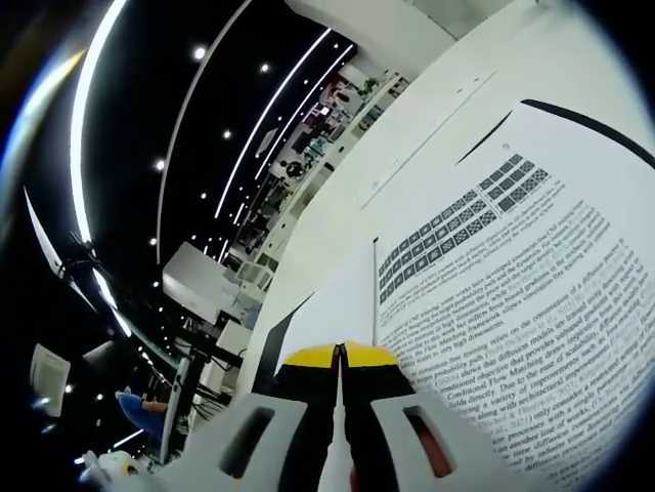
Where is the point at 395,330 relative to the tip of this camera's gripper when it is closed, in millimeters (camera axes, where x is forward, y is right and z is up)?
(2, 34, 11)

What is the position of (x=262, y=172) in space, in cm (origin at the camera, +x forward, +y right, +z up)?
(526.2, -195.4, 208.0)

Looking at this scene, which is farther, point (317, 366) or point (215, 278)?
point (215, 278)

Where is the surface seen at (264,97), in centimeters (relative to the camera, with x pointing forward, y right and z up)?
(367.1, -155.9, 333.8)

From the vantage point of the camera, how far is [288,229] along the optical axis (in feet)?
8.438

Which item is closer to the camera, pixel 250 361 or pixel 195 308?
pixel 250 361

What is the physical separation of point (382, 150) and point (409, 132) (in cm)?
10.1

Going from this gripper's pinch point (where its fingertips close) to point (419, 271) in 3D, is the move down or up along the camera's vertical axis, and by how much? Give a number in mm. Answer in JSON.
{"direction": "up", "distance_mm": 48}

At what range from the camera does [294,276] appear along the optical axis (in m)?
0.489

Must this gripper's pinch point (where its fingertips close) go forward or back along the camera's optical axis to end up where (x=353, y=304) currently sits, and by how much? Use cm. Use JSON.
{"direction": "forward", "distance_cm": 6.9}

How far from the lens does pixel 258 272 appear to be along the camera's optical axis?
10.084ft

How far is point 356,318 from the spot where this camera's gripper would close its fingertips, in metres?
0.052

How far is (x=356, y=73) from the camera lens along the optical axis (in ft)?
16.608

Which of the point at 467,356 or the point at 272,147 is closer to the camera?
the point at 467,356

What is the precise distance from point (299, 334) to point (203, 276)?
4.478m

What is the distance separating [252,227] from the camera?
480.2 centimetres

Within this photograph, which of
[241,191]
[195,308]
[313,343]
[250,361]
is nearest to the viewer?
[313,343]

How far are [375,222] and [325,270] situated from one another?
0.109 metres

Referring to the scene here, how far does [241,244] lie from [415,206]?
17.310 feet

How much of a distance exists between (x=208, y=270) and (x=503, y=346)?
480.5cm

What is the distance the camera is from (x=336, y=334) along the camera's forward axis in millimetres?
188

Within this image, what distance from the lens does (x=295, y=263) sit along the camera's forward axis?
0.542m

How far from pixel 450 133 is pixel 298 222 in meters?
0.840

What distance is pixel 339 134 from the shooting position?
3644 millimetres

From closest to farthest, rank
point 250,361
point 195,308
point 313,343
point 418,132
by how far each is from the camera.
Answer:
1. point 313,343
2. point 418,132
3. point 250,361
4. point 195,308

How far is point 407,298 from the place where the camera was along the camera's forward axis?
5.28 inches

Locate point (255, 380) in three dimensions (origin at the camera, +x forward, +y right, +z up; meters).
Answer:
(0.326, -0.148, -0.238)
